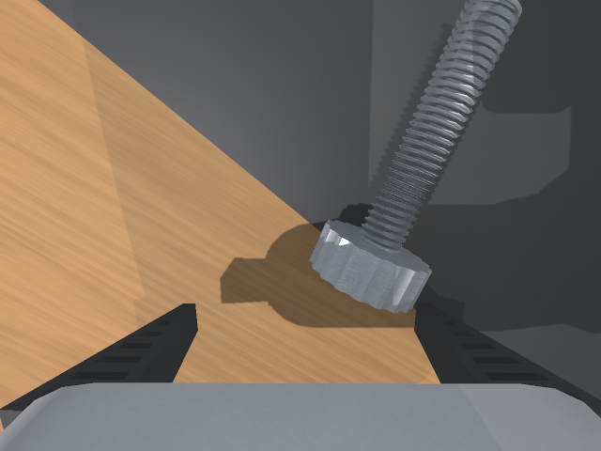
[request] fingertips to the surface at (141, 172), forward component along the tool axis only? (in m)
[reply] That'd be 0.019 meters.
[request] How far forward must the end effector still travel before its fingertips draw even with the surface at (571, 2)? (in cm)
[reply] Roughly 1.8 centimeters ahead of the tips.
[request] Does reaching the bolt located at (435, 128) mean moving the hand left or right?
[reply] Easy: right.
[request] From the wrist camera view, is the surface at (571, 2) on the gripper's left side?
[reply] No.
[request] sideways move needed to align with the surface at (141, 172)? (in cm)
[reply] 6.5 centimeters to the left.
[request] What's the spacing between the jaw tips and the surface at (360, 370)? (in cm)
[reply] It's 4.8 centimeters.
